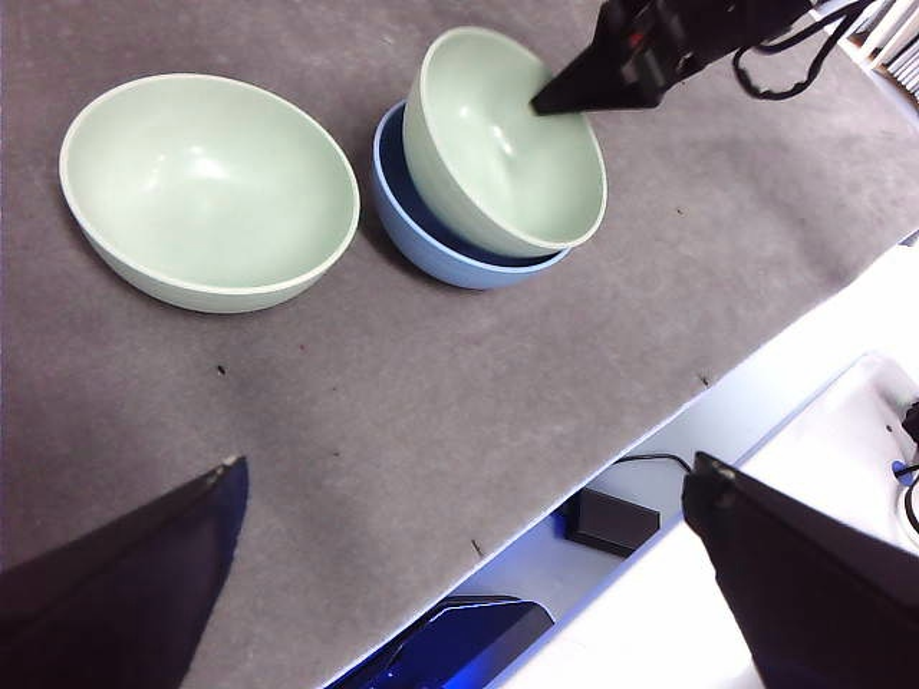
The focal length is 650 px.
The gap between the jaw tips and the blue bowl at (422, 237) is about 25.3 centimetres.
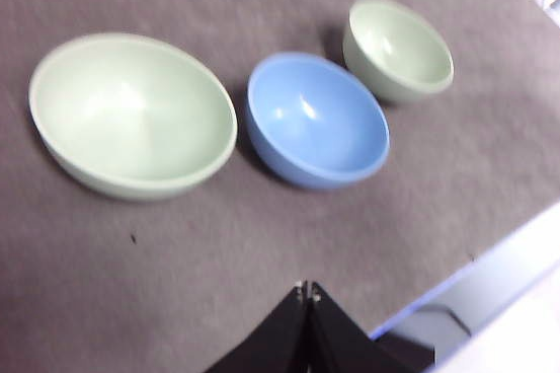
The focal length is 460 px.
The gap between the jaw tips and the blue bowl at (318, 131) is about 35.2 centimetres.
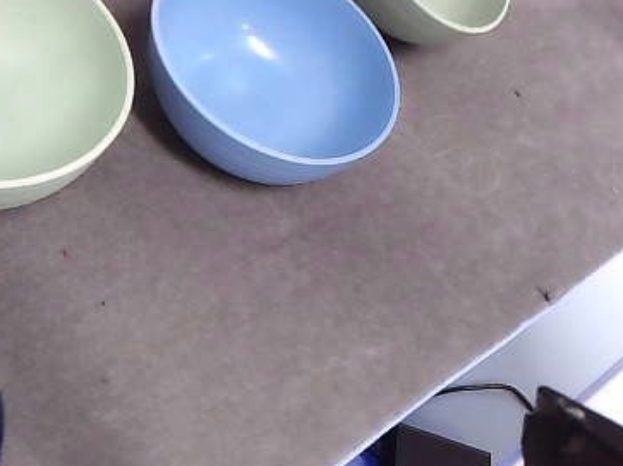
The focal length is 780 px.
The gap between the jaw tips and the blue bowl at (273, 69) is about 35.9 centimetres.
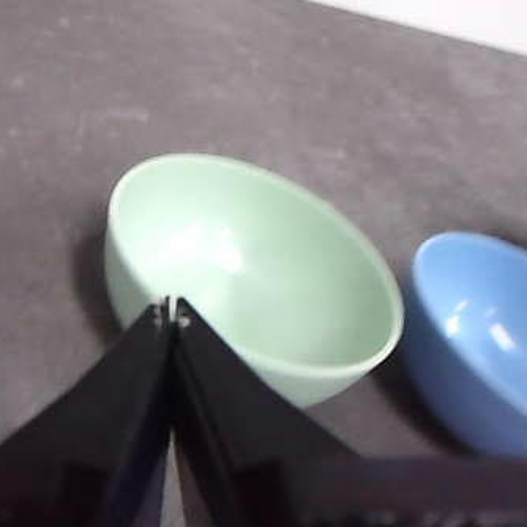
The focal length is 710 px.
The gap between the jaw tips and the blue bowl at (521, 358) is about 34.7 centimetres.
